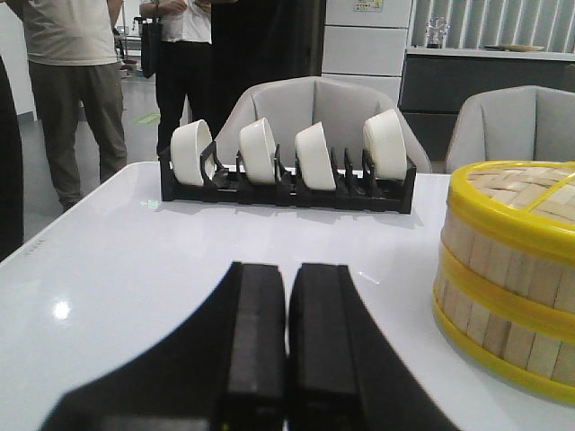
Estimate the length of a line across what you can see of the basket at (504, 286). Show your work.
Real size ≈ 19.8 cm
Edges: (504, 162), (504, 376)
Size in the image = 376 − 162 = 214 px
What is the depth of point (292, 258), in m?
0.555
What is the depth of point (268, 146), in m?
0.722
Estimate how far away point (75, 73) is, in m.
2.027
